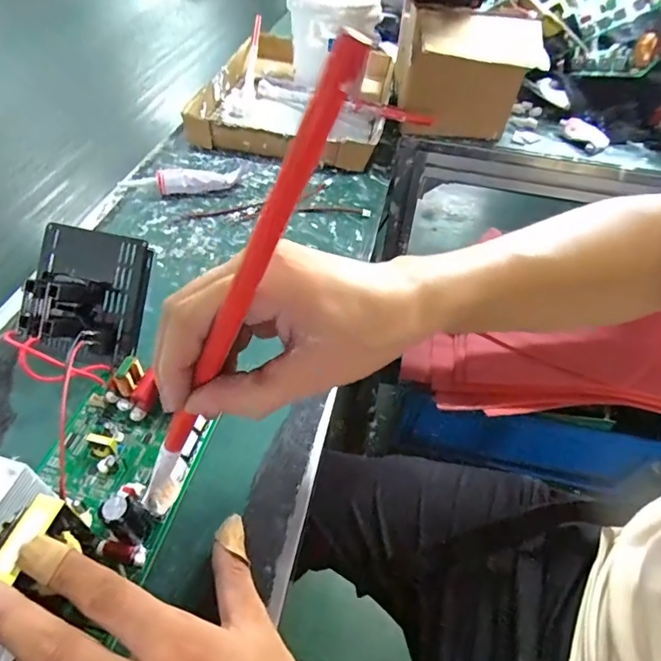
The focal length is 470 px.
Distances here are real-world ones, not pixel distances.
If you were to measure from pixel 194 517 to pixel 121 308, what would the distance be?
6.38 inches

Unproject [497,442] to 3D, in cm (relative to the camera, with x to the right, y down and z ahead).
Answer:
(38.6, 25.9, 107.5)

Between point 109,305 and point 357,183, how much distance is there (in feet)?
1.050

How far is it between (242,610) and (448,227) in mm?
1887

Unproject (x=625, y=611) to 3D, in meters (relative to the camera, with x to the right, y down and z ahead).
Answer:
(0.190, 0.181, 0.301)

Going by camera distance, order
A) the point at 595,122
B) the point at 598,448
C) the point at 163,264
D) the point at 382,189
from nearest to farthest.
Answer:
1. the point at 163,264
2. the point at 382,189
3. the point at 595,122
4. the point at 598,448

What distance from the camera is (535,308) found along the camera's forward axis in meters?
0.290

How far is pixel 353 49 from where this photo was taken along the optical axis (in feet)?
0.377

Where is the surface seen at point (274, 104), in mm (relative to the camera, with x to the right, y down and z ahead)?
(-82, -331, 683)

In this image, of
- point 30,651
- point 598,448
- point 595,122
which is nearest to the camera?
point 30,651

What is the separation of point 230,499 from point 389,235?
580 millimetres

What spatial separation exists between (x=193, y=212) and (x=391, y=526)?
38.3 centimetres

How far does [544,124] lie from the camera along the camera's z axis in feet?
2.193

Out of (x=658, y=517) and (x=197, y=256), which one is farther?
(x=197, y=256)

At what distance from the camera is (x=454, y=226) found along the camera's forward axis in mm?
1949

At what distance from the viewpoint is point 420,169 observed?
685mm

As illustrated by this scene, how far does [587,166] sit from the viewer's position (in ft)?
2.020

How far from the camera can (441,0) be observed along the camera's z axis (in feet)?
1.820

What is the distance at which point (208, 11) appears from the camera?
1.385 m

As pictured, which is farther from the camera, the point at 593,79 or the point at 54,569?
the point at 593,79

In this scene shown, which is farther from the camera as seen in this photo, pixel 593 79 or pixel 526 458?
pixel 526 458

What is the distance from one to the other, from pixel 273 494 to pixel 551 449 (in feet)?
3.102

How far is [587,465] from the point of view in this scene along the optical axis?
41.41 inches
